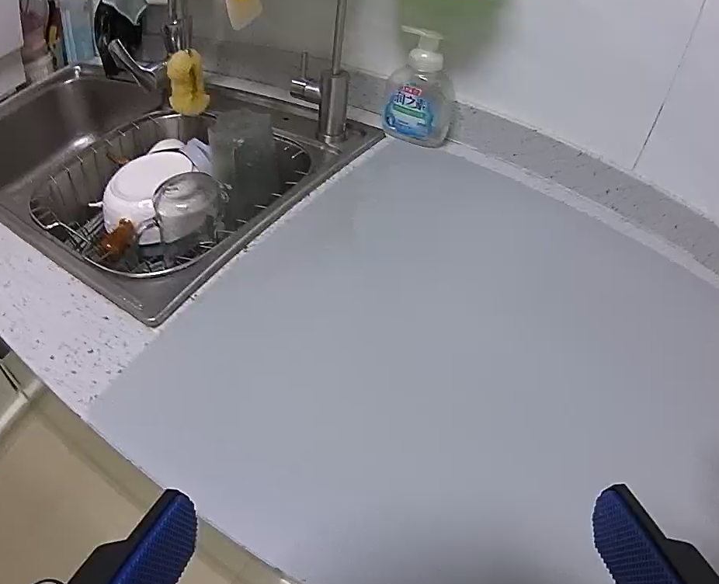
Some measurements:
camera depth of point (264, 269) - 42cm.
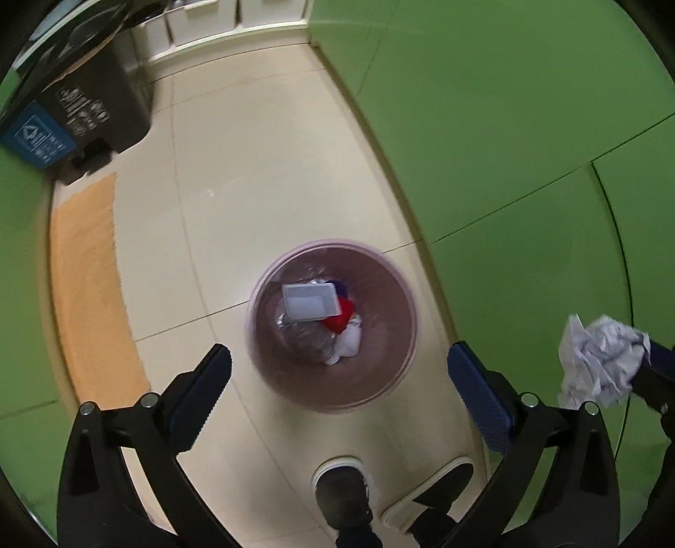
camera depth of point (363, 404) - 28cm.
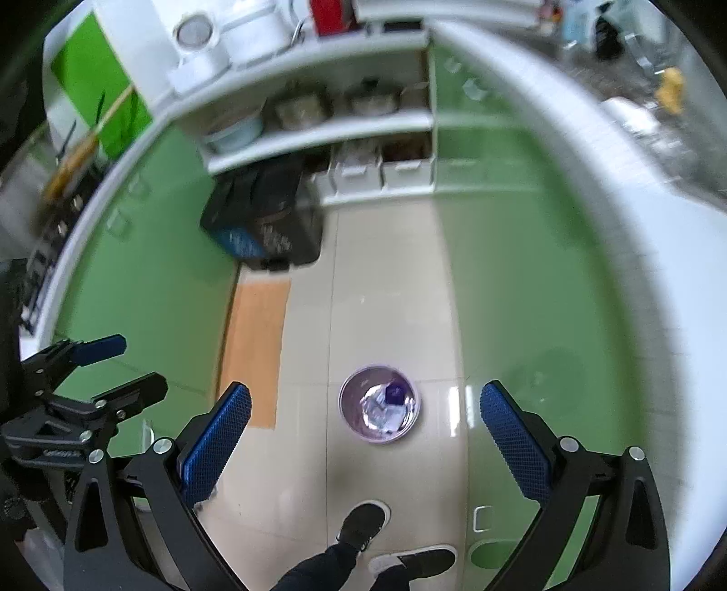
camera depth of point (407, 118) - 84cm.
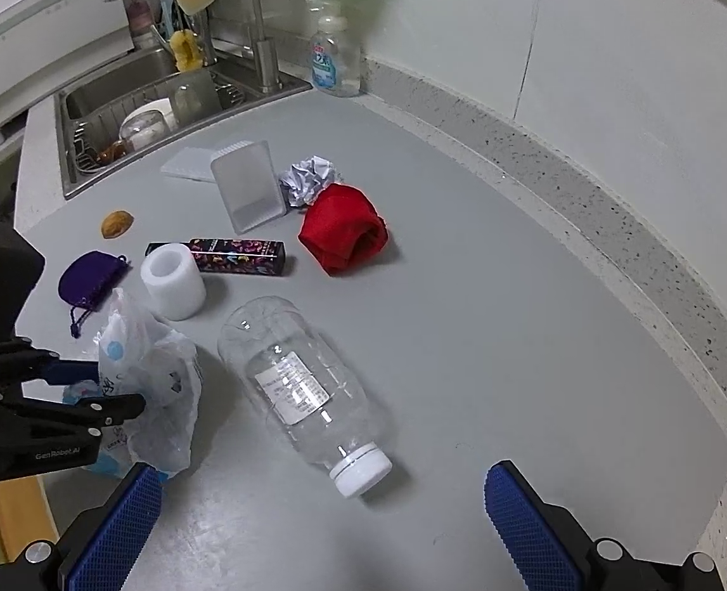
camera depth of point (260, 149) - 31cm.
